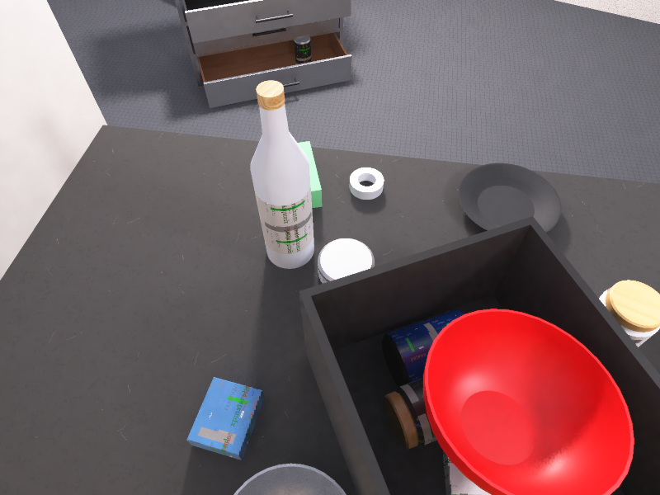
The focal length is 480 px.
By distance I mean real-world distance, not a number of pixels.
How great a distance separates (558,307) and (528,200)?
298mm

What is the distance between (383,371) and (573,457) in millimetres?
244

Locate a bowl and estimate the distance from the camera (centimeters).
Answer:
(525, 407), 52.2 centimeters

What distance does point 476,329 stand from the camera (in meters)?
0.526

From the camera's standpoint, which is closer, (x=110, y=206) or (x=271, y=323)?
(x=271, y=323)

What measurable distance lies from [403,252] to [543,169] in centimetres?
128.9

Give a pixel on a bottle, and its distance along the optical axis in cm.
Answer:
[281,184], 59.1 cm

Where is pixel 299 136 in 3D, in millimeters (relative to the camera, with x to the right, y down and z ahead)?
(-121, -447, 1925)

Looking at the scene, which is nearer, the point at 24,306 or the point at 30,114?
the point at 24,306

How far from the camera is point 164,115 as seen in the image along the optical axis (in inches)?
78.99

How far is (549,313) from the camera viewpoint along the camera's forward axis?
59.0 cm

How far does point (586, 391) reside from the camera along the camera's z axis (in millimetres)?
495

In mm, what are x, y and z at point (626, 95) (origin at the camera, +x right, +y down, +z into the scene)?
(1279, -656, 2061)

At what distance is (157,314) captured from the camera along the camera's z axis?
27.51 inches

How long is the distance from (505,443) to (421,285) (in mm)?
198

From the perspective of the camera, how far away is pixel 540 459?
1.587 feet

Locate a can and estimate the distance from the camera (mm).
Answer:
(343, 259), 711 mm

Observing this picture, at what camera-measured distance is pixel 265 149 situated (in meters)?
0.572

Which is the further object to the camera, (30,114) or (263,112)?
(30,114)

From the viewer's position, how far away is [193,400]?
0.625 metres
